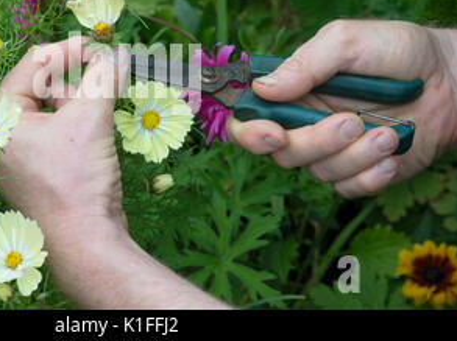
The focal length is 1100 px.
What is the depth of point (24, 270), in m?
0.56
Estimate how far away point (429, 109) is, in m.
0.77
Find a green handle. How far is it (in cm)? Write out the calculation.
Location: (304, 117)
Opposite edges: (236, 105), (414, 137)
Size in the image = √((414 - 236)² + (137 - 105)²) = 181 px
Real size ≈ 11.2 cm
Distance = focal length · real size / size in the image = 1100 · 11.2 / 181 = 68.1 cm
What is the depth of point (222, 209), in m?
0.78
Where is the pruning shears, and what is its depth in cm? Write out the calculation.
Location: (281, 111)
Opposite edges: (131, 70), (412, 123)
Size in the image = √((412 - 131)² + (123 - 70)²) = 286 px
Real size ≈ 17.7 cm
Distance = focal length · real size / size in the image = 1100 · 17.7 / 286 = 68.1 cm
